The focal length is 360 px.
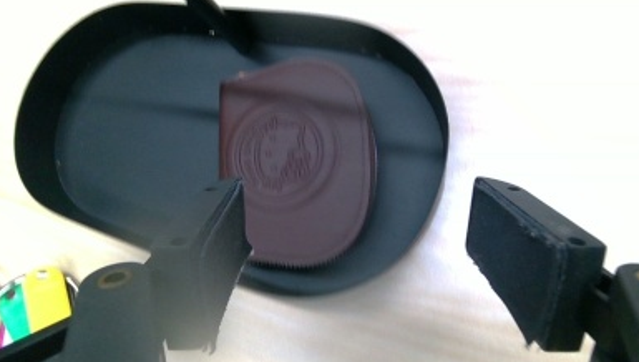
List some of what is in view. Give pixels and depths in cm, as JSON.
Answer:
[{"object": "dark brown embossed pouch", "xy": [301, 166], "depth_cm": 18.3}]

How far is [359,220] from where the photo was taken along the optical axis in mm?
172

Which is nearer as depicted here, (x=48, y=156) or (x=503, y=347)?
(x=503, y=347)

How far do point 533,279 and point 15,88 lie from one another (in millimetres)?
403

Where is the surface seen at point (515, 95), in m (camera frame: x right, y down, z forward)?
(0.105, -0.046, 0.190)

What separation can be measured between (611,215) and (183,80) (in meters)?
0.266

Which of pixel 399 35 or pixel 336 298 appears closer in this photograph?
pixel 336 298

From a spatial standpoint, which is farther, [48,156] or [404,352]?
[48,156]

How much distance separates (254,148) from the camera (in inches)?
7.56

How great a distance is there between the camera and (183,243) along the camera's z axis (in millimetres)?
70

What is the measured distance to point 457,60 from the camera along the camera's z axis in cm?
20.3

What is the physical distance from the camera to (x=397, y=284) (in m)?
0.188

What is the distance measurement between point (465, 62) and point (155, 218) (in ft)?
0.707

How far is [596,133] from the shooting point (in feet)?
0.573

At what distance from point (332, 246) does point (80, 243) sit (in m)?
0.193

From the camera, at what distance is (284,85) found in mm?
192

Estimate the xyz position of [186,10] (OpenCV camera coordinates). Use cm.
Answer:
(-9.2, -11.8, 25.0)

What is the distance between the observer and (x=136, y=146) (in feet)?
0.846
